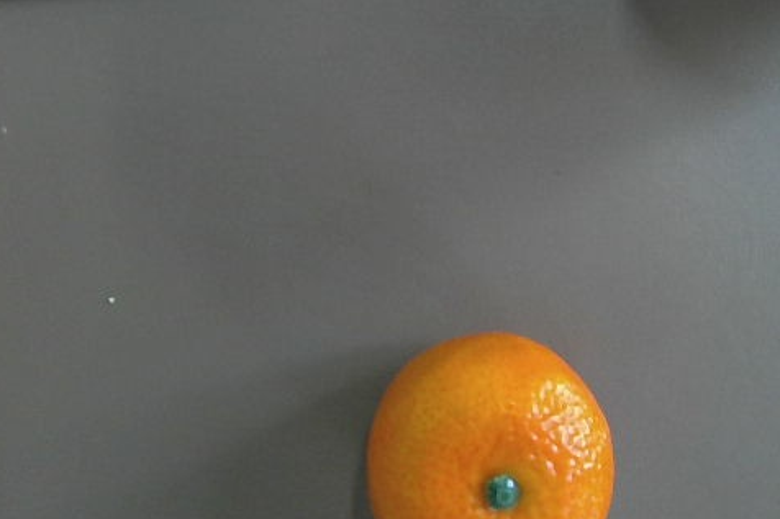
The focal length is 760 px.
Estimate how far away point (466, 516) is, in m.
0.198
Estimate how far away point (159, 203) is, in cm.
25.8
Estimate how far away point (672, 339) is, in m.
0.260
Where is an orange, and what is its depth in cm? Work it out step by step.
Location: (490, 441)
Edges: (369, 440), (610, 440)
Size in pixels = 610 - 369 = 241 px
Physical size ≈ 6.8 cm
Depth = focal length × physical size / size in pixels = 760 × 6.8 / 241 = 21.4 cm
